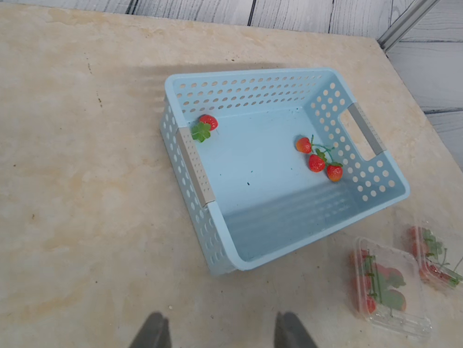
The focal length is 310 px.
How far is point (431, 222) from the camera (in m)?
0.506
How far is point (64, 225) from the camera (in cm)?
30.9
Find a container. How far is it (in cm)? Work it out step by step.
Location: (387, 289)
Opposite edges: (379, 325), (405, 251)
Size in the image = √((405 − 379)² + (325 − 251)²) = 78 px
True size ≈ 9.9 cm
Distance from the camera = focal length × true size / size in the image = 310 × 9.9 / 78 = 39.3 cm
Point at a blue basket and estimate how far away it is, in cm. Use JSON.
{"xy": [260, 203], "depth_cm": 40.6}
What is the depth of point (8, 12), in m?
0.398
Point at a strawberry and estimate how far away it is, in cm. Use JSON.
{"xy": [316, 162], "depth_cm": 46.1}
